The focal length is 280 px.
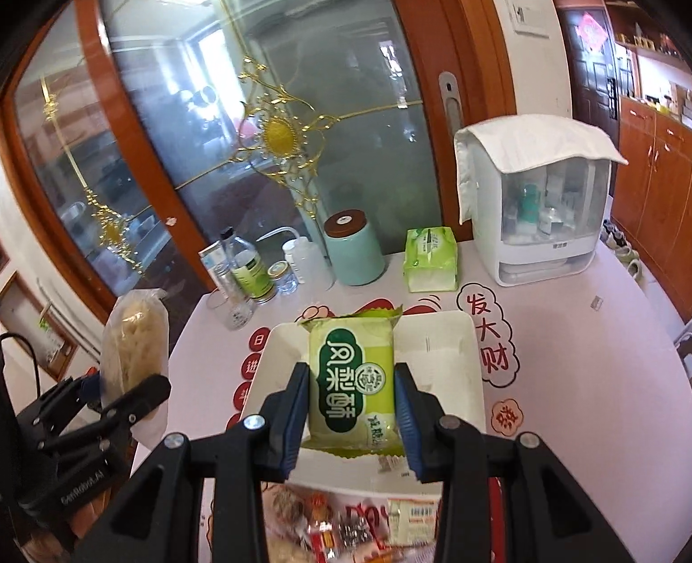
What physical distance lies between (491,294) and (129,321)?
20.72 inches

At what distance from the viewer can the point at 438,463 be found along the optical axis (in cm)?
6.0

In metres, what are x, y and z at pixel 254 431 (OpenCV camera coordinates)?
(-0.027, 0.044, 0.069)

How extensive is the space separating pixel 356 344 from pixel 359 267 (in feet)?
1.468

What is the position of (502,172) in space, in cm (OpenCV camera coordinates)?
(20.2, -14.6, 29.5)

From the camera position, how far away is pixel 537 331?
37.5cm

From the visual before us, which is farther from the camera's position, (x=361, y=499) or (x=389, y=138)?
(x=389, y=138)

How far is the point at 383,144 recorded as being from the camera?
0.509 m

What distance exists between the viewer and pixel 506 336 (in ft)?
1.282

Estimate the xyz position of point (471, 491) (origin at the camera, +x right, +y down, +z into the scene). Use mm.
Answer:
(29, 47, 44)

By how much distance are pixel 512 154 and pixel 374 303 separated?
0.369 metres

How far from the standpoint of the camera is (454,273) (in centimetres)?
47.2

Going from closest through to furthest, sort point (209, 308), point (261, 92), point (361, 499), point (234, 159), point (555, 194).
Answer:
point (361, 499)
point (555, 194)
point (261, 92)
point (234, 159)
point (209, 308)

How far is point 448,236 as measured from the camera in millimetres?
521

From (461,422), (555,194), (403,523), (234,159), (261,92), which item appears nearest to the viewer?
(461,422)

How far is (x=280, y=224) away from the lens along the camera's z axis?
638mm

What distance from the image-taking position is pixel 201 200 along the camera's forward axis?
0.590 m

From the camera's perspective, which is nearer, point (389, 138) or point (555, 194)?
point (555, 194)

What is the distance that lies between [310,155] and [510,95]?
431 millimetres

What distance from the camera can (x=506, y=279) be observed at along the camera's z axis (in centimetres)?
44.7

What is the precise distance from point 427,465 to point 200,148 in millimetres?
665

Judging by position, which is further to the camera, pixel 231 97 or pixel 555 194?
pixel 231 97

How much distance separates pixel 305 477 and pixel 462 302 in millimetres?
396
